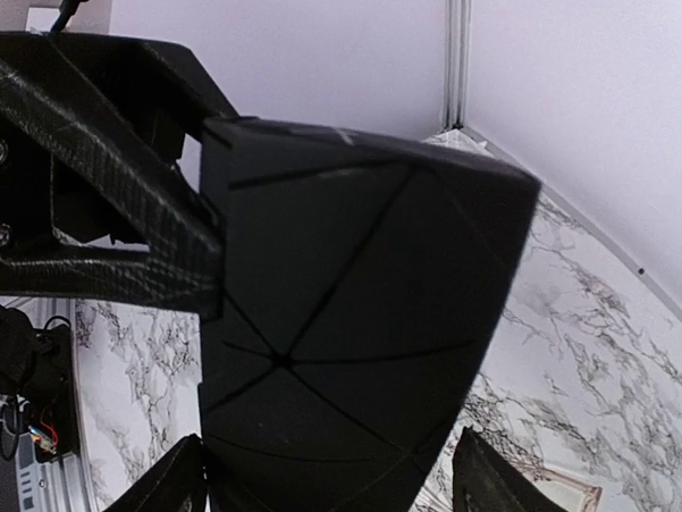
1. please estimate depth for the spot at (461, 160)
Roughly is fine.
roughly 0.05 metres
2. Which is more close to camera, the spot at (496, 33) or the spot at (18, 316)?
the spot at (18, 316)
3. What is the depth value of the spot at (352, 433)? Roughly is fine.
roughly 0.07 metres
